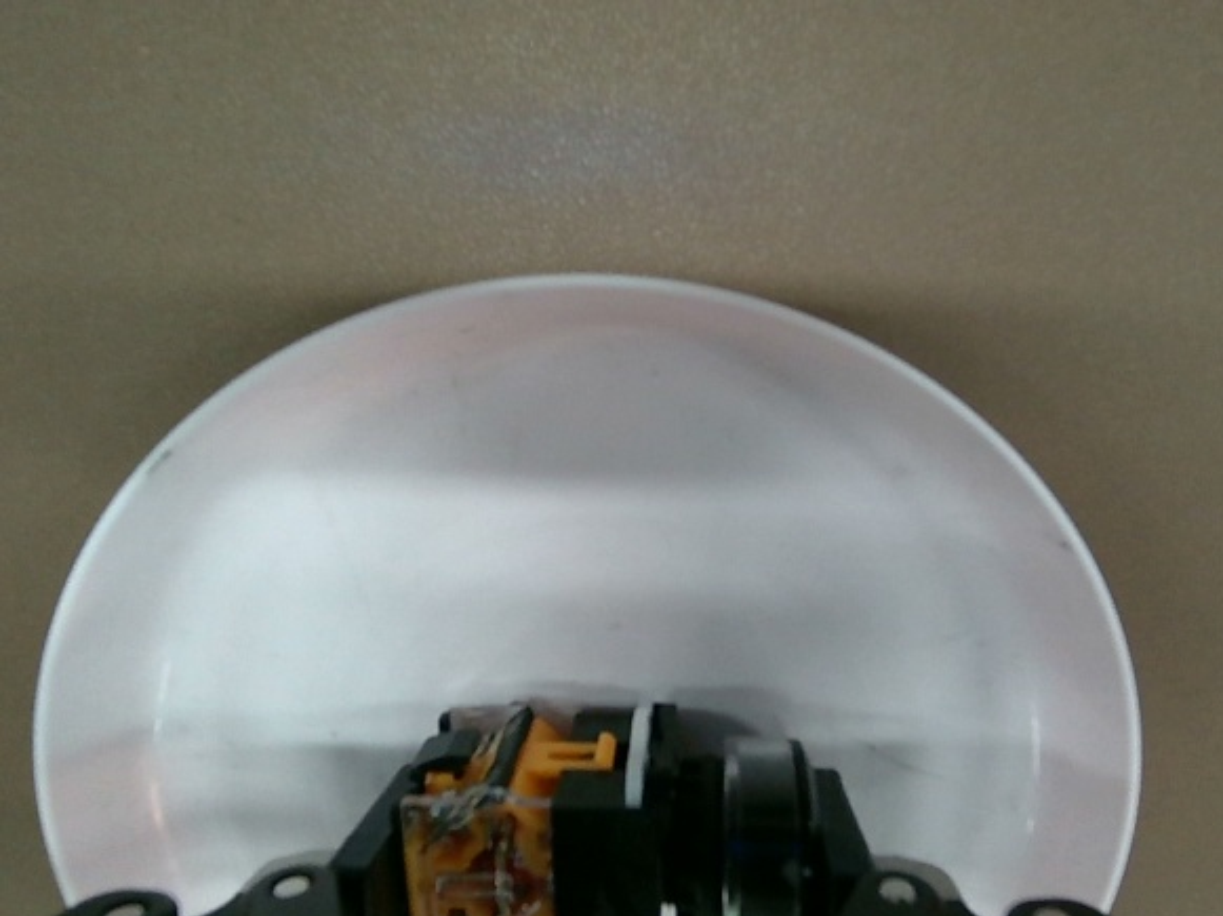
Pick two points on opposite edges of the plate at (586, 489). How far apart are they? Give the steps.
True span ≈ 16.0 cm
Edges: (64, 594), (1108, 599)
Span in the image = √((1108 - 64)² + (599 - 594)²) = 1044 px
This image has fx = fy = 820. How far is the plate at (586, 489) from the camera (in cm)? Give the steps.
Depth = focal length × true span / span in the image = 820 × 16.0 / 1044 = 12.6 cm
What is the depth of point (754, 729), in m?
0.156
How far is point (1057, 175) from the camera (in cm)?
12.8
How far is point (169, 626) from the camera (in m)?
0.134
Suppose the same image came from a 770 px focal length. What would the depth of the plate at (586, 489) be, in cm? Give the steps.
Depth = focal length × true span / span in the image = 770 × 16.0 / 1044 = 11.8 cm
